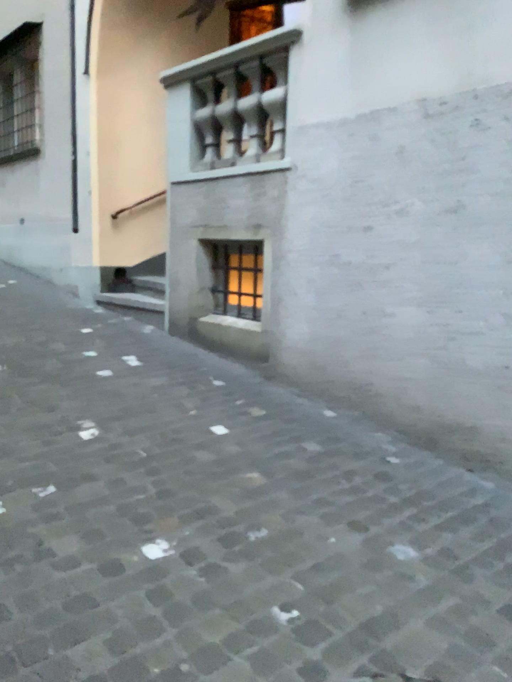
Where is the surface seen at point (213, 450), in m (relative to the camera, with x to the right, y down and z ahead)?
(-0.23, 0.64, 3.04)

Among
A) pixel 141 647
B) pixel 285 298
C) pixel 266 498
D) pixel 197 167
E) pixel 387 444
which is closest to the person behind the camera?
pixel 141 647

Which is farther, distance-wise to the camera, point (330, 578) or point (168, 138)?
point (168, 138)

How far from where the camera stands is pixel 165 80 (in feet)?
15.9

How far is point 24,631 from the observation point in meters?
1.73

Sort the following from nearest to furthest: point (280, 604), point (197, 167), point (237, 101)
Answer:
point (280, 604) < point (237, 101) < point (197, 167)

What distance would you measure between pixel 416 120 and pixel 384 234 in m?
0.67

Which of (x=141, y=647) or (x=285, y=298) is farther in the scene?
(x=285, y=298)

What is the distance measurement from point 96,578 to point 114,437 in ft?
3.79

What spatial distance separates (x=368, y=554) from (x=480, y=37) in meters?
2.59

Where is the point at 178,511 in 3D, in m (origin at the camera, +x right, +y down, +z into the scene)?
(-0.33, 0.78, 2.44)

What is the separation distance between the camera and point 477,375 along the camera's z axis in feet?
9.92

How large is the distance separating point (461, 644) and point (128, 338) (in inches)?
147

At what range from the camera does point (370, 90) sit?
11.1 ft

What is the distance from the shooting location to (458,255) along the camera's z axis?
3.05 meters

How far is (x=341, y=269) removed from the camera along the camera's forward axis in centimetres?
366

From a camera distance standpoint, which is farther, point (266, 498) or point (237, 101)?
point (237, 101)

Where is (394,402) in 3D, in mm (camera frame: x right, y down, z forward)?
(862, 425, 3434)

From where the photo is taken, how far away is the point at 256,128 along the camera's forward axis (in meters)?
4.23

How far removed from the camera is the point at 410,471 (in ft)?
9.87

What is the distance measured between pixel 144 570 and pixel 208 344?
2.85 metres

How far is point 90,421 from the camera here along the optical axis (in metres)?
3.24

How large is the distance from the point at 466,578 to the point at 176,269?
355cm
